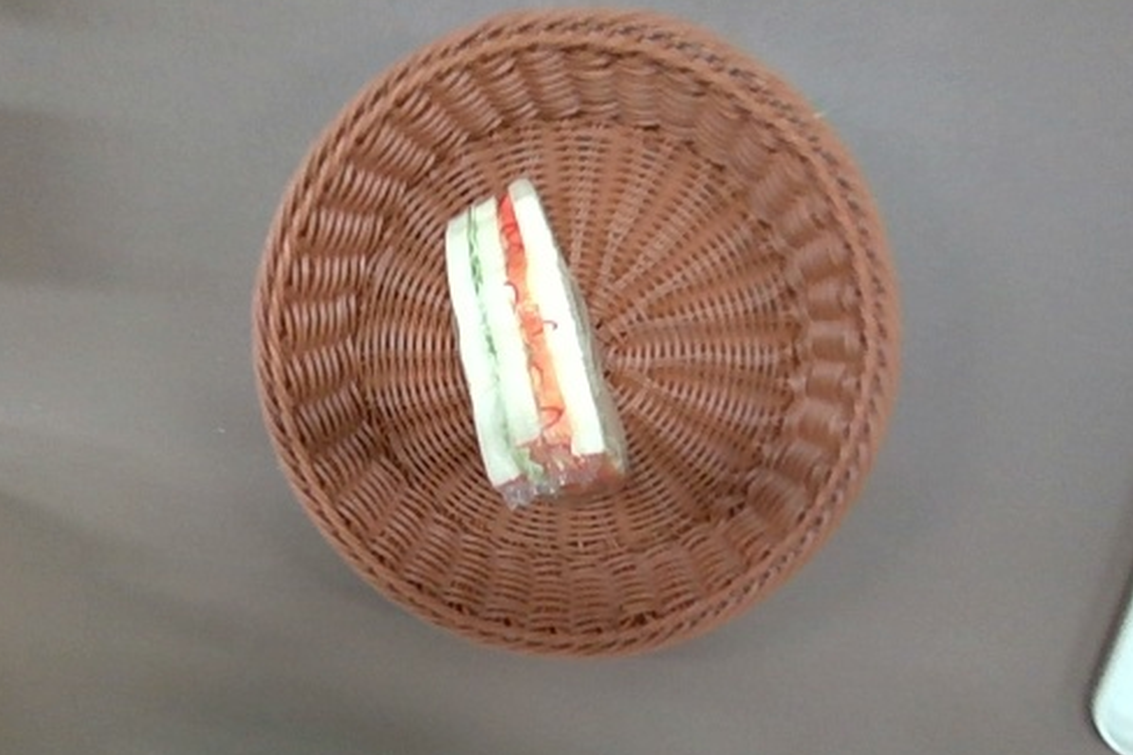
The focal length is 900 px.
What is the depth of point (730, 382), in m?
0.449
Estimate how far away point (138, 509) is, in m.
0.504
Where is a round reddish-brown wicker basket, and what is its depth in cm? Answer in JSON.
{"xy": [776, 282], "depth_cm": 43.8}
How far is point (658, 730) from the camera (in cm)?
51.9
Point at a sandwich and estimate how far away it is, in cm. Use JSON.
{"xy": [532, 349], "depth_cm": 36.8}
